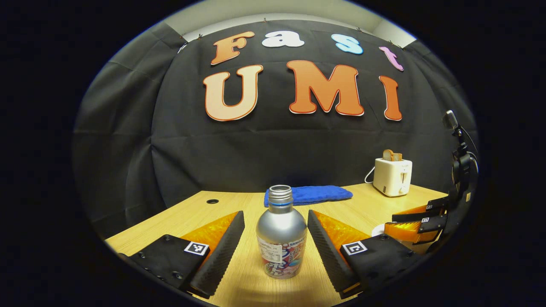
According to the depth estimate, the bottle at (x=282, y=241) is 117 millimeters from the camera.
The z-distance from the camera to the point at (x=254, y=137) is 571 millimeters.
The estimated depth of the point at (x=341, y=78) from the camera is 501 millimeters.
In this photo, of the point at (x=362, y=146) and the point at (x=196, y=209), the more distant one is the point at (x=362, y=146).
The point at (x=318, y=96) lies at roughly 524 millimeters from the camera.
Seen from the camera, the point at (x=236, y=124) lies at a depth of 562 millimeters.
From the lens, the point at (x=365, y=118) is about 552 millimeters away.
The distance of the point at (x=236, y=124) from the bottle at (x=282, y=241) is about 542 millimeters.
